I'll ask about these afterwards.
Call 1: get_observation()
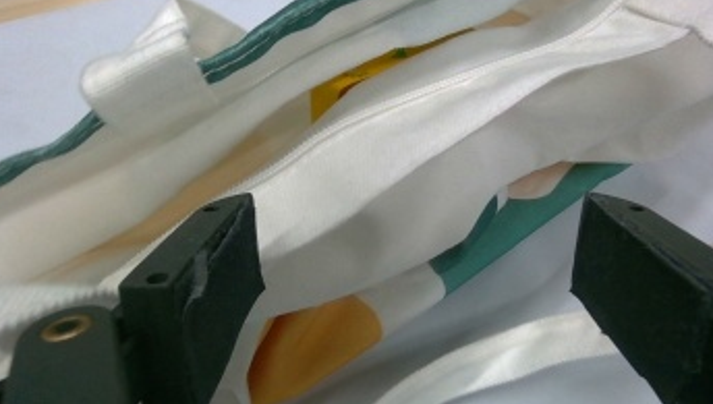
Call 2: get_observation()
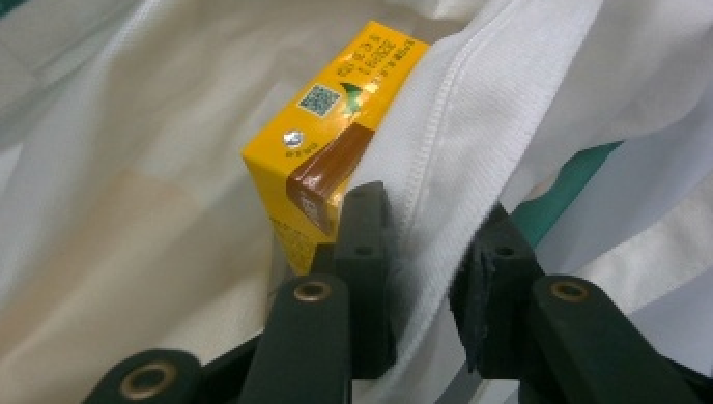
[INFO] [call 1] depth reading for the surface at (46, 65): 311 mm
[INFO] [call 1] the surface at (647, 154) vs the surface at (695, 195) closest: The surface at (647, 154)
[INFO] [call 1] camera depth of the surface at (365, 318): 198 mm
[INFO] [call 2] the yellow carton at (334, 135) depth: 104 mm
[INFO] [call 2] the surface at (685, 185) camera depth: 223 mm
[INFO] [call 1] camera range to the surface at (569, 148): 180 mm
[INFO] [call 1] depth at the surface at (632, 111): 175 mm
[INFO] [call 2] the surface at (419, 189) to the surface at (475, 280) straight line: 20 mm
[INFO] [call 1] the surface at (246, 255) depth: 90 mm
